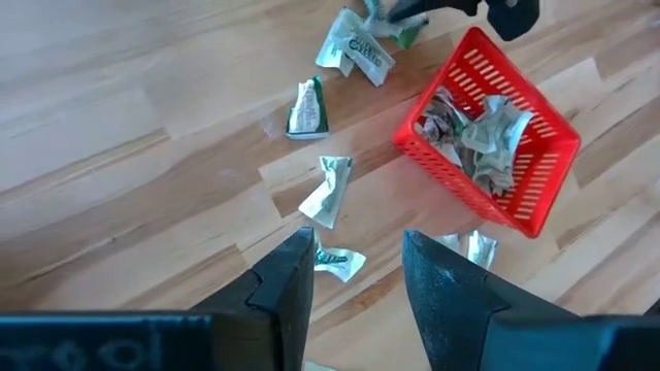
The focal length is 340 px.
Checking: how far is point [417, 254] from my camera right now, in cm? 9.1 centimetres
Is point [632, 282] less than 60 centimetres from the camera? Yes
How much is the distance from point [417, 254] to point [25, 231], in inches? 9.8 inches
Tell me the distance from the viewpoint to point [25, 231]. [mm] 210 millimetres
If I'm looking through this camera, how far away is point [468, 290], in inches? 2.6 inches
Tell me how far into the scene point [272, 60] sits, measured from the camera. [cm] 26.7 centimetres
